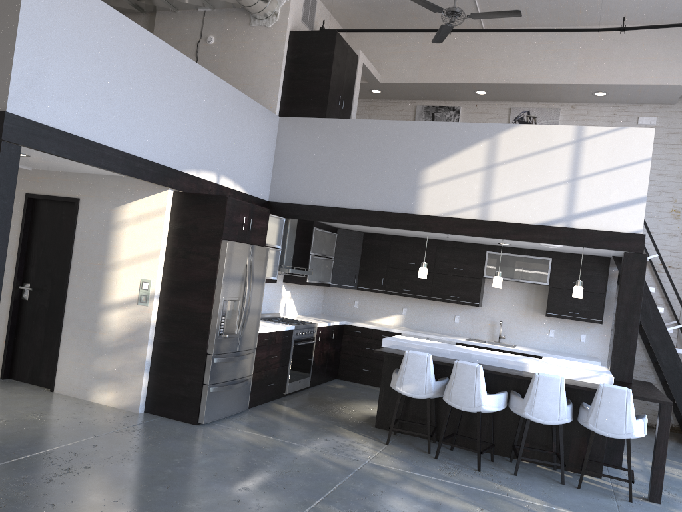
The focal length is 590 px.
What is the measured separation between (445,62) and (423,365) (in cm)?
516

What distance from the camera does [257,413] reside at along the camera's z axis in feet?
20.7

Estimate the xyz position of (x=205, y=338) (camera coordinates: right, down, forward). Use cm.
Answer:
(-128, 69, 559)

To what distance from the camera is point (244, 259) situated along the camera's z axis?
5.86 meters

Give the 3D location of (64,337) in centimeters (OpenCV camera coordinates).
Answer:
(-286, 75, 609)

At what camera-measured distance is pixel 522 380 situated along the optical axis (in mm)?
5848

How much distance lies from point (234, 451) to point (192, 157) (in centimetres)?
293

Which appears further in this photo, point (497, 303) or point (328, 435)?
point (497, 303)

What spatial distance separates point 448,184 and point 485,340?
9.79 ft

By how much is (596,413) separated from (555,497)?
2.67 ft

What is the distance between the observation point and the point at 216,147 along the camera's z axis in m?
6.39

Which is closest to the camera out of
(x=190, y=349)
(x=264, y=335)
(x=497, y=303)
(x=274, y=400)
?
(x=190, y=349)

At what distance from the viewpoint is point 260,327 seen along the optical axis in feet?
21.4

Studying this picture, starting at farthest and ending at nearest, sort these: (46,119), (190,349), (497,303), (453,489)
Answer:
(497,303), (190,349), (453,489), (46,119)

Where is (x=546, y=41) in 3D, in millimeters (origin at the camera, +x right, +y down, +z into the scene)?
(2903, -3163, 8343)

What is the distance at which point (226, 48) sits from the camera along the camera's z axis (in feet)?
26.0

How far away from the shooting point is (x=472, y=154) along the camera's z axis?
6.72 meters

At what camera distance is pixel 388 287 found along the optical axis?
9.05 metres

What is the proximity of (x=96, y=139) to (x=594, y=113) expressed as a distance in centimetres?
716

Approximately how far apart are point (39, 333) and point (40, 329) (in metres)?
0.05

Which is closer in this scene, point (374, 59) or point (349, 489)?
point (349, 489)

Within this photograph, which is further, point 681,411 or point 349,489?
point 681,411

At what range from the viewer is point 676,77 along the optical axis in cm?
774
